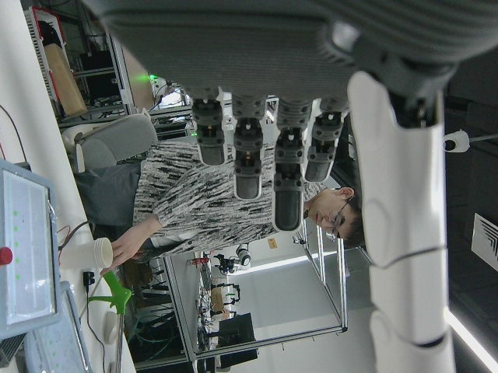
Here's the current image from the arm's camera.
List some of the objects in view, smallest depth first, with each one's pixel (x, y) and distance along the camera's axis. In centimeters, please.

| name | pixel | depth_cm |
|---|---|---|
| red round knob | [5, 253] | 56.0 |
| clear plastic tray | [58, 347] | 81.7 |
| black cable connector | [88, 277] | 106.3 |
| green plastic trigger tool | [120, 295] | 111.0 |
| gray office chair | [92, 146] | 162.3 |

